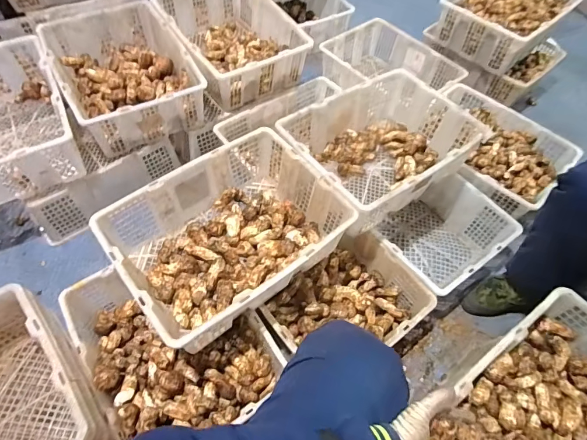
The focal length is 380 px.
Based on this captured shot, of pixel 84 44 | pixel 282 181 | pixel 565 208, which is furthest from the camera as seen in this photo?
pixel 84 44

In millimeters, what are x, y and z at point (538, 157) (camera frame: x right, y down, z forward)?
(832, -213, 1294)

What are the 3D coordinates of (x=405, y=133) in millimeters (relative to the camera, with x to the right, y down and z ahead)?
(338, -262, 1153)

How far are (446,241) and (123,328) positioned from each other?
960 mm

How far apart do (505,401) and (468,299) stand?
429mm

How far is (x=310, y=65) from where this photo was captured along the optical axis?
5.933 feet

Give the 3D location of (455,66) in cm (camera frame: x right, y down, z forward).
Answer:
(63.9, -60.6, 150.5)

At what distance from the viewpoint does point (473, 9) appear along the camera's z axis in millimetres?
1472

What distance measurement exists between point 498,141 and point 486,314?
63.8cm

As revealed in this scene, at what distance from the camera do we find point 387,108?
4.164 ft

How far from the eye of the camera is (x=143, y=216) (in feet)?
2.96

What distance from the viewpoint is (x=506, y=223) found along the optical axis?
1079mm

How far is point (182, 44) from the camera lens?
3.881 ft

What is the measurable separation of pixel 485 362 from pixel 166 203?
742 millimetres

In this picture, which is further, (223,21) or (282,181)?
(223,21)

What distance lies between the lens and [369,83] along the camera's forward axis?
44.73 inches

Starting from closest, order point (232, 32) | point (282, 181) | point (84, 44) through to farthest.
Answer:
1. point (282, 181)
2. point (84, 44)
3. point (232, 32)

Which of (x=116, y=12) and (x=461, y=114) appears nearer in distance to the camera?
(x=461, y=114)

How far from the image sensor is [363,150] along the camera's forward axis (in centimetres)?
117.7

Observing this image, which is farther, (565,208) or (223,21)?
(223,21)

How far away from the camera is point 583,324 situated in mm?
758

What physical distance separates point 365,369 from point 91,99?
1.11m

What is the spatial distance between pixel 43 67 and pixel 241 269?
2.712ft
